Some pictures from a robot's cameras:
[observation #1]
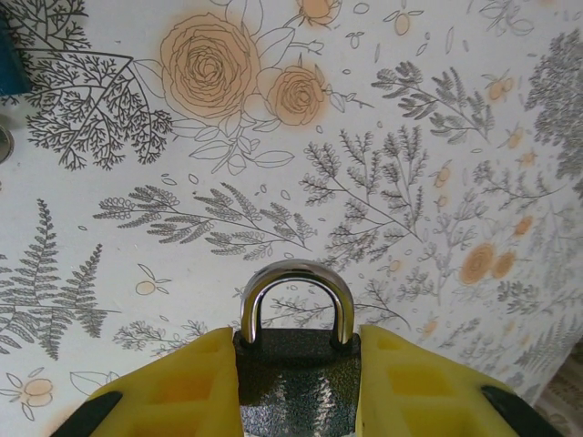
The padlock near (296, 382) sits 8cm from the camera.
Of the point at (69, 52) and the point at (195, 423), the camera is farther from the point at (69, 52).
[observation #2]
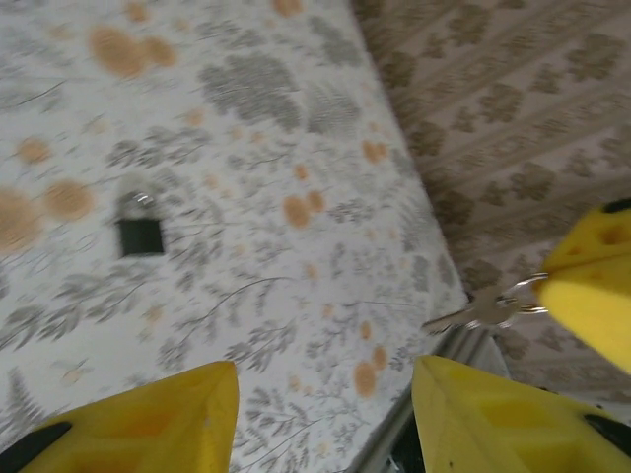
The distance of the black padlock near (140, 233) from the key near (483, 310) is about 24cm.
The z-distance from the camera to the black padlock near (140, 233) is 28cm.
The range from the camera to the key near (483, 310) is 15cm.
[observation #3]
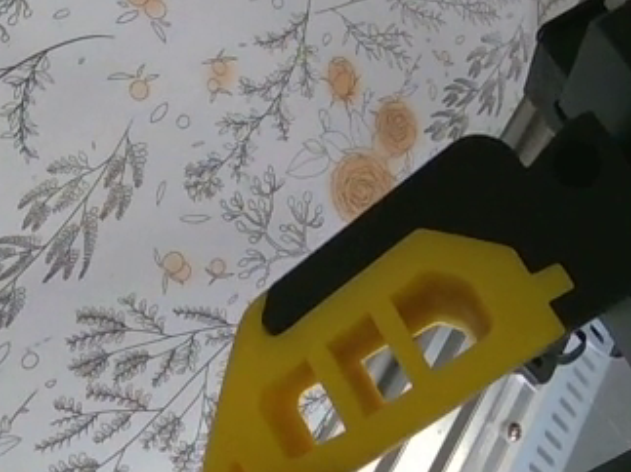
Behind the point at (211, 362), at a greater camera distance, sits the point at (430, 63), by 9cm.
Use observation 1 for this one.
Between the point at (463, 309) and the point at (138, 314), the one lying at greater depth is the point at (463, 309).
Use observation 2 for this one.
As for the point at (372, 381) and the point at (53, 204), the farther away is the point at (372, 381).
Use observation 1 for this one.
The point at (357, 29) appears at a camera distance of 16cm.
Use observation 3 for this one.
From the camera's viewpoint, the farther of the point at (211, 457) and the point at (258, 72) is the point at (258, 72).
